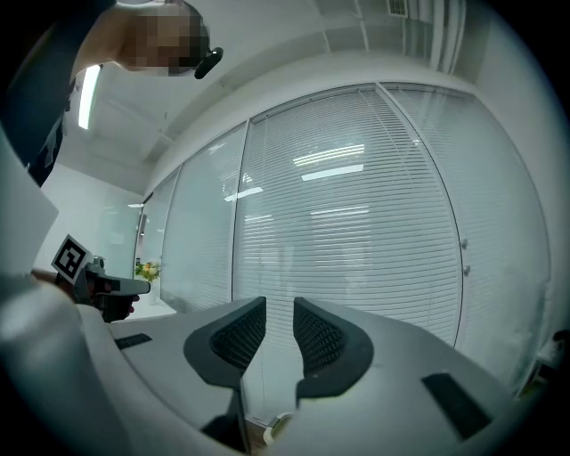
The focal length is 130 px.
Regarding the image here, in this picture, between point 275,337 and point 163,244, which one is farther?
point 163,244

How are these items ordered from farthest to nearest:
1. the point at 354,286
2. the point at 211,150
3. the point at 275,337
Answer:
the point at 211,150 → the point at 275,337 → the point at 354,286

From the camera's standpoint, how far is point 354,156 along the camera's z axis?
0.547 m

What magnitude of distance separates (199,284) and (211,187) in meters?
0.676

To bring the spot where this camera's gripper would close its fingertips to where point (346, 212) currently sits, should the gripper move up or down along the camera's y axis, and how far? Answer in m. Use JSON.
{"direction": "up", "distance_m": 0.115}

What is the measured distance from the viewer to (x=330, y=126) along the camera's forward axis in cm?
63.5

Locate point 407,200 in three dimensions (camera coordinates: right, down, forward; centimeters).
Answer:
(48.2, -10.7, 42.1)

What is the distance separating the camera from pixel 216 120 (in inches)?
47.56

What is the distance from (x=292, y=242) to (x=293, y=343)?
0.445 m

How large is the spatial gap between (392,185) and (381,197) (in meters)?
0.076

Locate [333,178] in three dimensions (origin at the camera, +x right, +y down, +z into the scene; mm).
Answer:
(214, -220, 564)

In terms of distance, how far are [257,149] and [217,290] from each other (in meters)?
0.907

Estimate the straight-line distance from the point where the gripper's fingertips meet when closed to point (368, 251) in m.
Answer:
0.465

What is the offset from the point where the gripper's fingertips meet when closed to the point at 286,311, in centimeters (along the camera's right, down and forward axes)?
(1.0, 30.3, 41.2)

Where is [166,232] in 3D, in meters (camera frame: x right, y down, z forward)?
(-1.199, 0.052, 1.088)

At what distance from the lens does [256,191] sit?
2.357ft

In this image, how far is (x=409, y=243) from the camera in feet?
1.285

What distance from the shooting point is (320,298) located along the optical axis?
18.84 inches

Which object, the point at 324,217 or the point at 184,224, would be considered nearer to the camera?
the point at 324,217

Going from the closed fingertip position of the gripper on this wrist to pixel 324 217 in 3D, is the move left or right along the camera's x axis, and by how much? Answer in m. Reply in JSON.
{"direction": "right", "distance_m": 0.168}

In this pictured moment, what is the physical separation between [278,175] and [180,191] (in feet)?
3.649

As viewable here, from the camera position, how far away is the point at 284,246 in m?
0.585

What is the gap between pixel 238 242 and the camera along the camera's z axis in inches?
27.07

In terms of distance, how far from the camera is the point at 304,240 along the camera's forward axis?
55.6 centimetres

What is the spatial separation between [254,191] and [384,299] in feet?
2.549

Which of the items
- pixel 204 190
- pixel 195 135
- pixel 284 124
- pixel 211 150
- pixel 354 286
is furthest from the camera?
pixel 195 135
